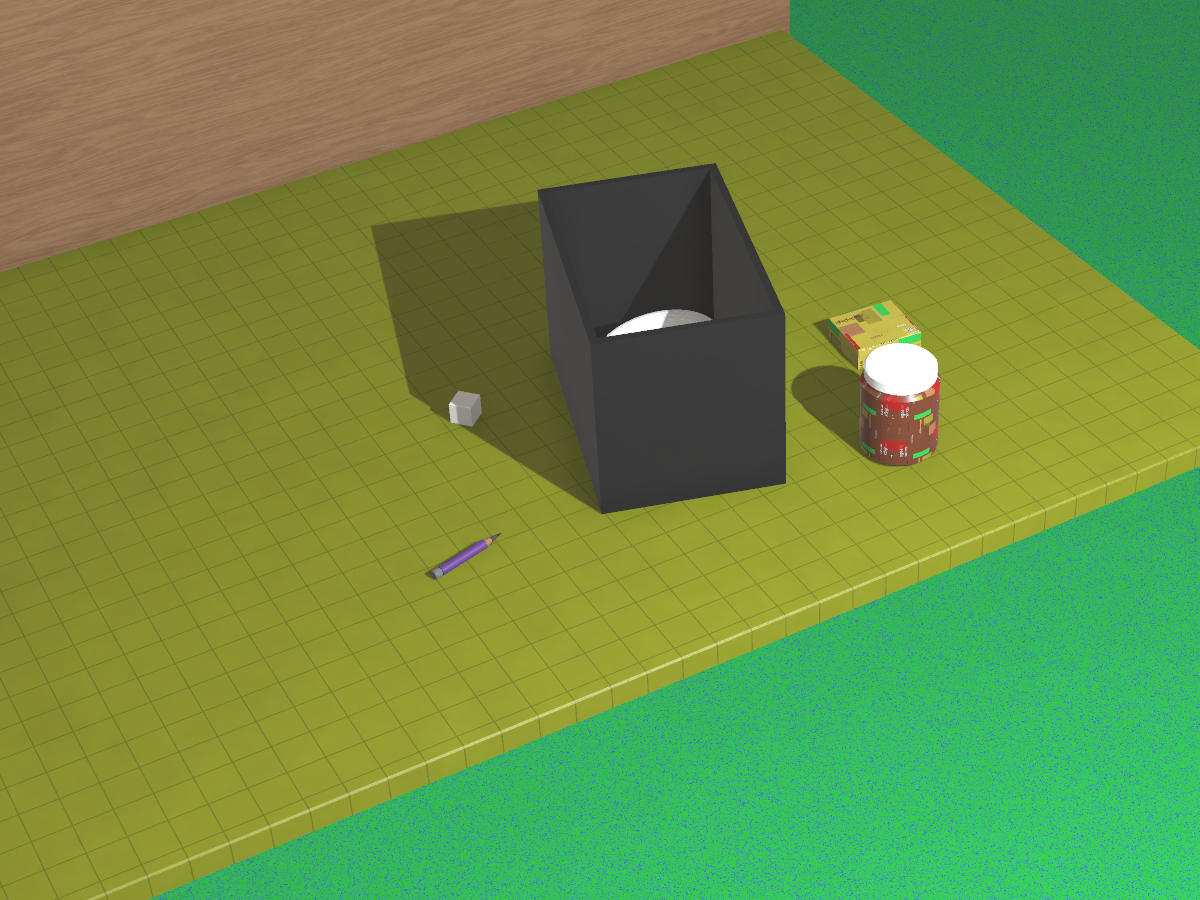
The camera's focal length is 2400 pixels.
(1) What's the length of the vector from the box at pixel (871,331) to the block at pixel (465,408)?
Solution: Around 0.47 m
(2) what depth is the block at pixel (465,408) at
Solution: Around 2.64 m
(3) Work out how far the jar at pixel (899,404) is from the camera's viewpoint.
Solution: Around 2.50 m
